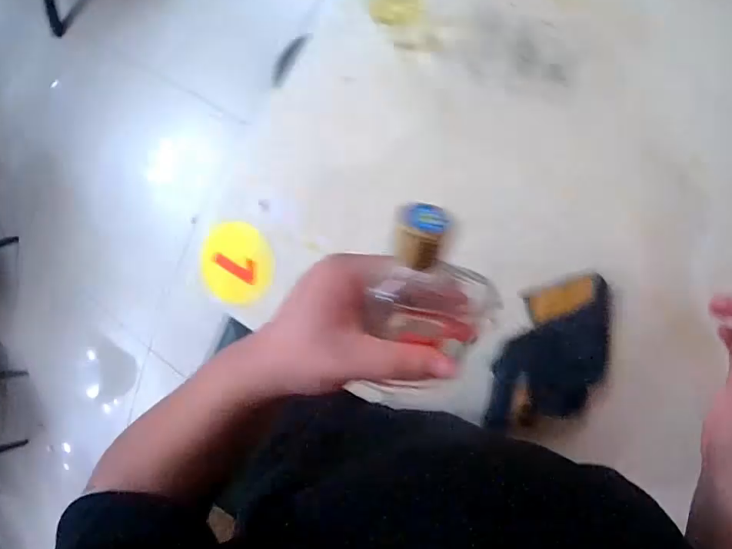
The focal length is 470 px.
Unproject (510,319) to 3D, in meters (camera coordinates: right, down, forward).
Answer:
(0.153, 0.048, 0.488)

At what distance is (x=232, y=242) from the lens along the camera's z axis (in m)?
0.56

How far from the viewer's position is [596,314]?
1.510 ft

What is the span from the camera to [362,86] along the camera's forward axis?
46.74 inches

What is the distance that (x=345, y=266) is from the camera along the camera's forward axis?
0.26 metres

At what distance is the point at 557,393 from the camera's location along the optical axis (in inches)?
17.95

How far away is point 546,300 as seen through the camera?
0.48m

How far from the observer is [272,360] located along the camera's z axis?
0.842 ft

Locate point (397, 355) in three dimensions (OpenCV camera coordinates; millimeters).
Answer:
(16, 41, 240)

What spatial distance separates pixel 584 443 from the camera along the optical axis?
17.89 inches

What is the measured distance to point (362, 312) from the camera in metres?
0.25

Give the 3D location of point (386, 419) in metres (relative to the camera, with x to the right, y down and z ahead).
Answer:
(0.016, 0.131, 0.414)
